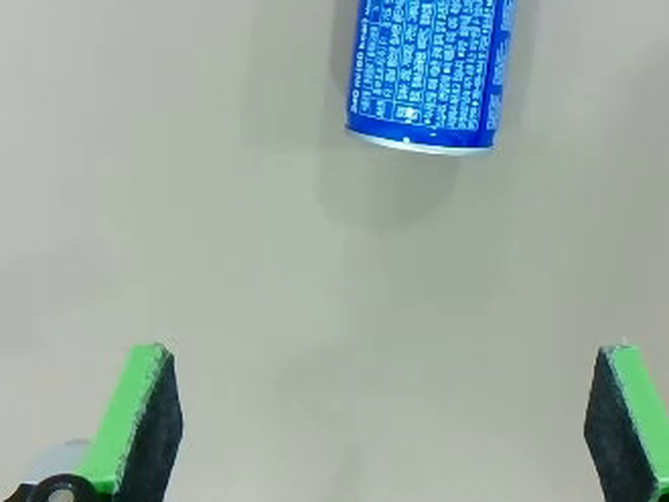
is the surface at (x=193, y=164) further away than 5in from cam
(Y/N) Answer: Y.
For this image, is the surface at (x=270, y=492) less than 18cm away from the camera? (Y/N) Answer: N.
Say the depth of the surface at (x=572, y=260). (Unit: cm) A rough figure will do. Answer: 30cm.
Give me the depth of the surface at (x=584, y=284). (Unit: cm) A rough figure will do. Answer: 30cm.
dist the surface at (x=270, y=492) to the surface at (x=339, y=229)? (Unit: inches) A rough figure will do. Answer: 5in.
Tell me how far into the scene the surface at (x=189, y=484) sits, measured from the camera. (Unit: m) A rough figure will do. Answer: 0.33m.
